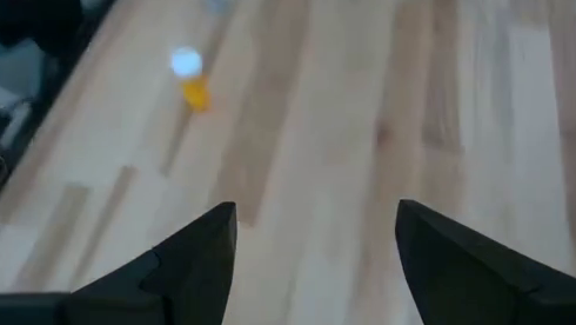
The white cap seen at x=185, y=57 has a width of 0.03 m.
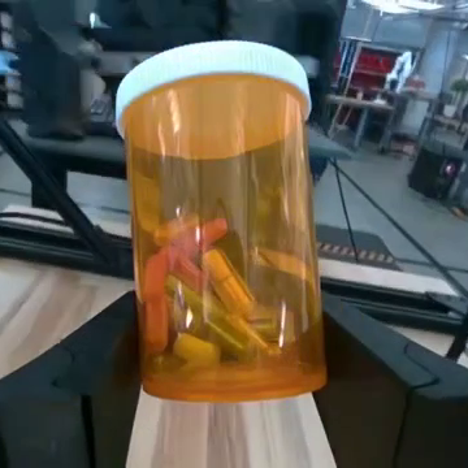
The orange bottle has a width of 0.04 m.
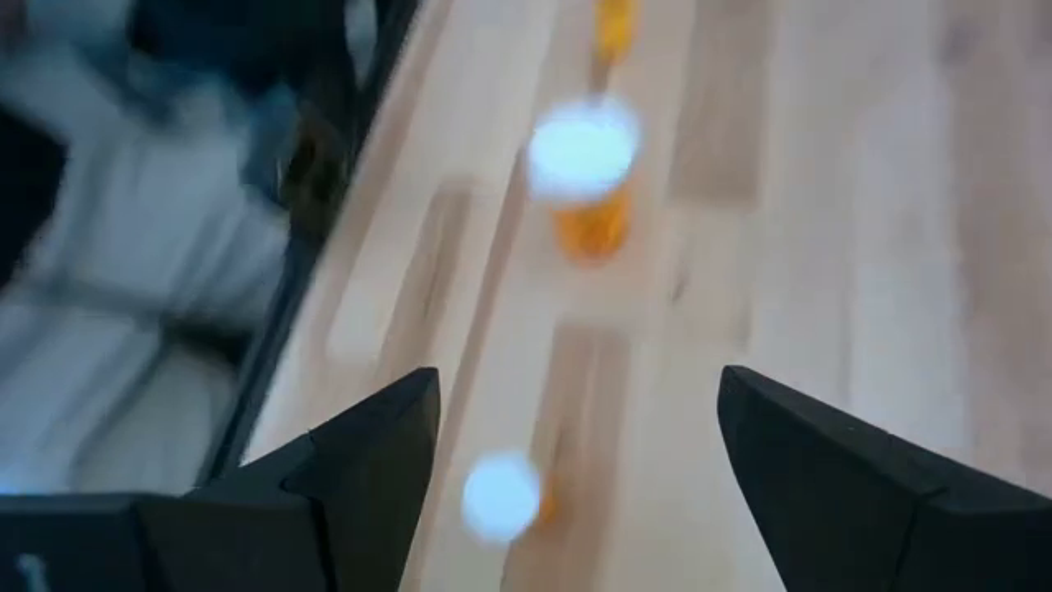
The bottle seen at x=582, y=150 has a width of 0.04 m.
